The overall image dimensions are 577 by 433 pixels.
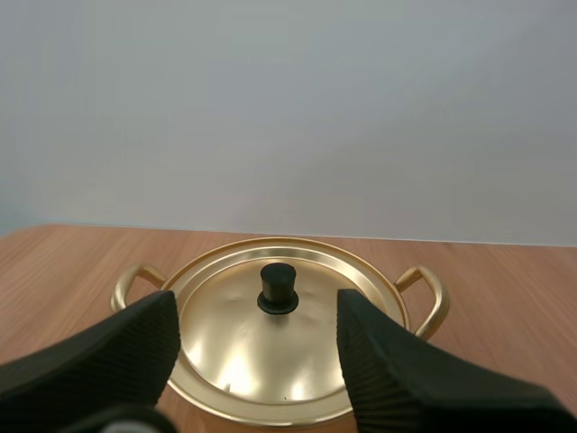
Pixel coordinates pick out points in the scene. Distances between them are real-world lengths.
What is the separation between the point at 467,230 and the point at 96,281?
43.9 centimetres

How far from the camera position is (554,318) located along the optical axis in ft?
1.095

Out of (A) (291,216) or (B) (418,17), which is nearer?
(B) (418,17)

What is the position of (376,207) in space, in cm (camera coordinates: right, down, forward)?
(10.1, -1.0, 43.6)

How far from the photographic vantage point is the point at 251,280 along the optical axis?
0.849 ft

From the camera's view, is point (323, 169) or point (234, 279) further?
point (323, 169)

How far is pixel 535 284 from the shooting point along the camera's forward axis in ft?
1.249

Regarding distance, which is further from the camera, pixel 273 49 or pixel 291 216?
pixel 291 216

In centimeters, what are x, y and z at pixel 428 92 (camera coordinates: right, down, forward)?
(14.2, -13.1, 37.2)

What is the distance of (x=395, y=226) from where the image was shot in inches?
17.61

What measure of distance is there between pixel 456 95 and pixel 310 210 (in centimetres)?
20.8

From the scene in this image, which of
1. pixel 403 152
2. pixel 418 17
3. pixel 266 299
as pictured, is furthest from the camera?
pixel 403 152

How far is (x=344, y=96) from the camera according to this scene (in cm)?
37.6

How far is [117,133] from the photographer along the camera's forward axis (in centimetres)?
40.0

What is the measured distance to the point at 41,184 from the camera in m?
0.434

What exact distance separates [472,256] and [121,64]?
17.92 inches

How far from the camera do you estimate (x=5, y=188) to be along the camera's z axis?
0.438m

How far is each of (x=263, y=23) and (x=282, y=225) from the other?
0.228 metres

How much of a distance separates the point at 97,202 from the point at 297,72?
29.7 cm

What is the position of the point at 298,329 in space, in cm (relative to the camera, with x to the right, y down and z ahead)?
(0.2, 6.8, 21.0)

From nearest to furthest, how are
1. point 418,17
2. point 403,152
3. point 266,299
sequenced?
point 266,299, point 418,17, point 403,152

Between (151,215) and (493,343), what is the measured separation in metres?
0.404

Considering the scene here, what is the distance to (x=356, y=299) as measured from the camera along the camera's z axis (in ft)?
0.341
